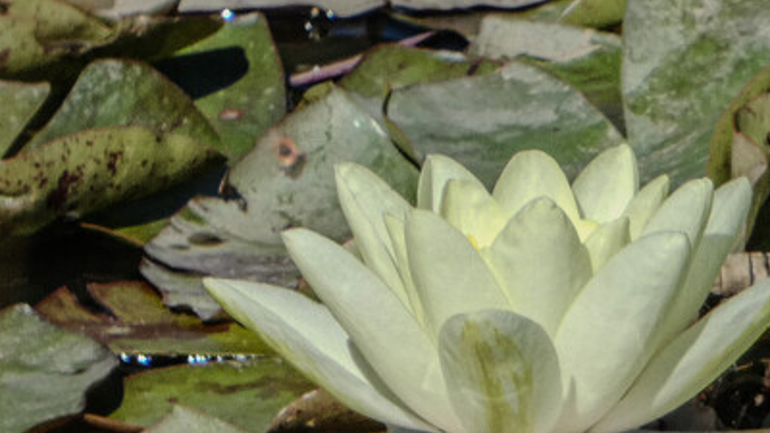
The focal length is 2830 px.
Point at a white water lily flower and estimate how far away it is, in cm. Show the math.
Location: (526, 335)
Edge pixels: (212, 295), (757, 335)
Apparent size = √((757 − 212)² + (335 − 295)²) = 546 px
Real size ≈ 12.2 cm
Distance = focal length × real size ÷ apparent size = 2830 × 12.2 ÷ 546 = 63.2 cm
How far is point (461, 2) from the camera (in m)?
0.986
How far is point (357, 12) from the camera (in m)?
0.990
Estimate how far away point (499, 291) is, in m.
0.616
